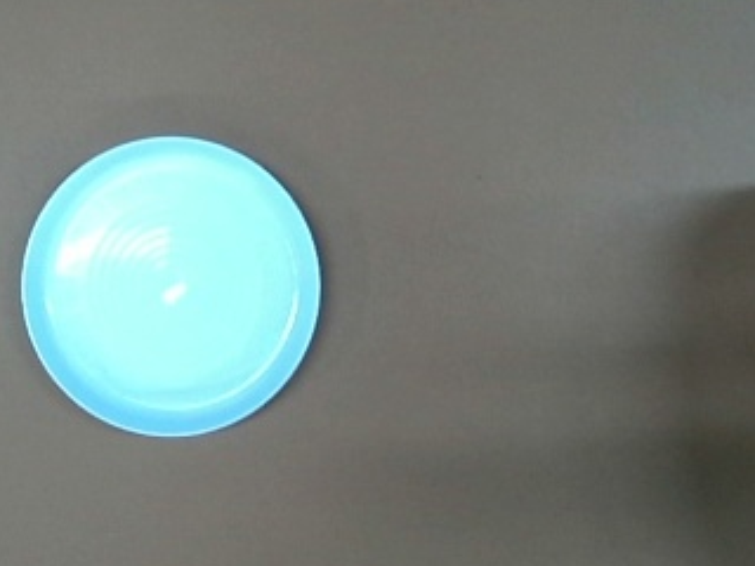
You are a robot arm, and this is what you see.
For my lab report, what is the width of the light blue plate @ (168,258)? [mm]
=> 185 mm
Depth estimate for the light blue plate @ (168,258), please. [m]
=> 0.578 m
